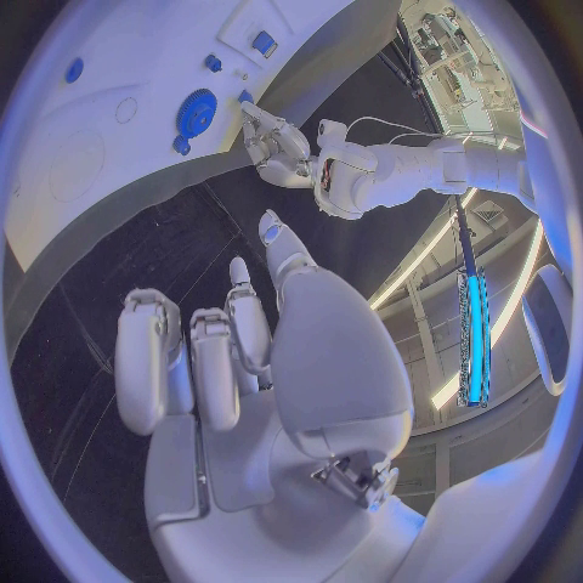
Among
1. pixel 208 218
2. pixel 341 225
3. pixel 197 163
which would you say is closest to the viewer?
pixel 197 163

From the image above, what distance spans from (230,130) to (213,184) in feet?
2.343

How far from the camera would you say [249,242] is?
41.18 inches

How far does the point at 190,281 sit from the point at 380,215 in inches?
48.73

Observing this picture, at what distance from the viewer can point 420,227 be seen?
1051 millimetres

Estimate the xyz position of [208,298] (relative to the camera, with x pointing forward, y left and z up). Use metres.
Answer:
(0.768, 0.392, -0.029)

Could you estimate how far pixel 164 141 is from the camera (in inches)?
5.67

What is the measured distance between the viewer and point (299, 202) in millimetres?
927

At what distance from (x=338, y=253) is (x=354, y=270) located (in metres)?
0.194

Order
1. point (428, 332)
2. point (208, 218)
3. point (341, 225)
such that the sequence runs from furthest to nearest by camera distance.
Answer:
point (428, 332), point (341, 225), point (208, 218)

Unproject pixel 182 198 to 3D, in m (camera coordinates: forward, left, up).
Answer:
(0.705, 0.543, 0.388)

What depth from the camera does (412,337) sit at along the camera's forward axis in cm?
213.0

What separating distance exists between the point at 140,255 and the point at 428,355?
9.529 ft

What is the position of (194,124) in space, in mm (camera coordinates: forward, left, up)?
(151, 119, 174)

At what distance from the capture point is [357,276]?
4.106ft

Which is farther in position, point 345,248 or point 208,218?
point 345,248

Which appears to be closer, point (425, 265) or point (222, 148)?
point (222, 148)

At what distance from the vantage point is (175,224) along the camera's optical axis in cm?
67.3

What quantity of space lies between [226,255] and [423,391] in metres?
3.036

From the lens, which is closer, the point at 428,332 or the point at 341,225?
the point at 341,225

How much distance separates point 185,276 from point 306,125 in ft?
2.534

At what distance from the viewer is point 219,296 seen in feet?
2.664

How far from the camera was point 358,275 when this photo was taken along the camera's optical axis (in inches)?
48.99
